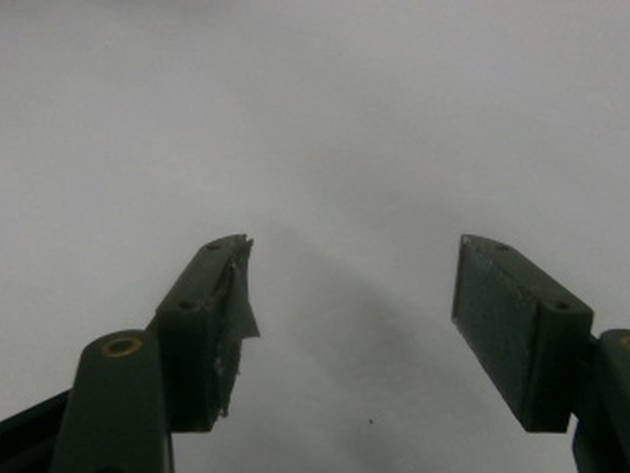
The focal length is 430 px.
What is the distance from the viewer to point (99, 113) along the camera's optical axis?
14.7 cm

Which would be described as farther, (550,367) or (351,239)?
(351,239)

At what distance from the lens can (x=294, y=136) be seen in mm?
150

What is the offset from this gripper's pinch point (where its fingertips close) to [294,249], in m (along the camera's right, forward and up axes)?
(-0.015, 0.027, 0.002)

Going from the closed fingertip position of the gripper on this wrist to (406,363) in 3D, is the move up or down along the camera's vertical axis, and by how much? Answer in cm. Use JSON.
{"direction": "down", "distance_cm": 3.3}

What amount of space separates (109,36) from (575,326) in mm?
171

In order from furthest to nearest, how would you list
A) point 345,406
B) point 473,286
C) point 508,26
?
point 508,26 > point 345,406 > point 473,286

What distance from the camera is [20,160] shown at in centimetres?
14.0

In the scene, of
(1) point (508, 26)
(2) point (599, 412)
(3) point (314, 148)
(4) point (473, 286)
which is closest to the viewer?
(2) point (599, 412)

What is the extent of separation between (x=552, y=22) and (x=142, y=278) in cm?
18.5

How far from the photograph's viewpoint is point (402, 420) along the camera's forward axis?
0.13m

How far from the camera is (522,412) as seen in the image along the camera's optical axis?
0.07 m

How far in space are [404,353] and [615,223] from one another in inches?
3.54

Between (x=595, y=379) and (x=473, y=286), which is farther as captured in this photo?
(x=473, y=286)

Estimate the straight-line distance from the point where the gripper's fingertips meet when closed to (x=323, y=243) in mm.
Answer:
29

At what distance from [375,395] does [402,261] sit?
1.68 inches

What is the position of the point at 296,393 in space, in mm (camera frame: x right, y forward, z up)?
(-6, 127, -46)

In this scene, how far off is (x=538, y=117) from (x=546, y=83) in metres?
0.02

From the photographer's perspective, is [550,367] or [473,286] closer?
[550,367]

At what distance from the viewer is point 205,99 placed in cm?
15.2

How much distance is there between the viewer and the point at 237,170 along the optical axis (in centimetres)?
14.5

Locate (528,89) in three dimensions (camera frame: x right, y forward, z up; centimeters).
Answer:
(8.2, 16.3, 5.6)

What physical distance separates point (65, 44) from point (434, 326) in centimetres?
16.2

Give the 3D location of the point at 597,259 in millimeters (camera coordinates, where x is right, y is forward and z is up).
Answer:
(97, 146, -8)

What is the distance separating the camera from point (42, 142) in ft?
0.47

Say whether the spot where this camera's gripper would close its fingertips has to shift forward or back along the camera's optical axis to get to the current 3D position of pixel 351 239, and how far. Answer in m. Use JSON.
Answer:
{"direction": "forward", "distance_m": 0.029}

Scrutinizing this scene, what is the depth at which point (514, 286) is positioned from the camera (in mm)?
77
